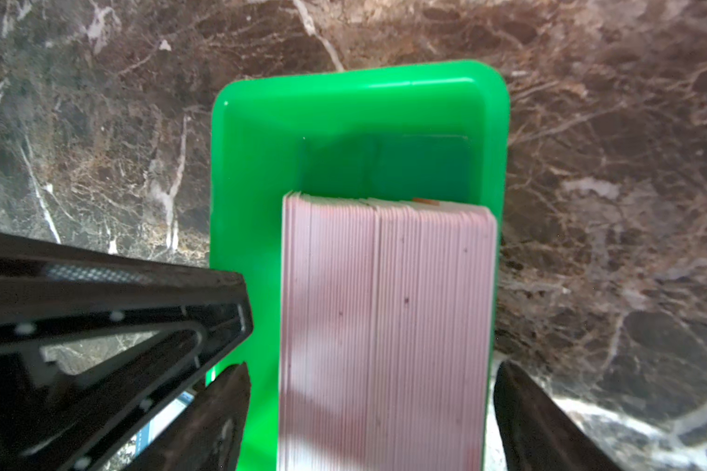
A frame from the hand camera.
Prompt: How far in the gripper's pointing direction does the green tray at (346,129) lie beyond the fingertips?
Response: 6.2 cm

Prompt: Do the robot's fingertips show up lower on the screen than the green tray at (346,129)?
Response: Yes

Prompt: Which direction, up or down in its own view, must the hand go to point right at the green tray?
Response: Up

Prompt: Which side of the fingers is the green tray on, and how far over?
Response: Left 1.0 cm

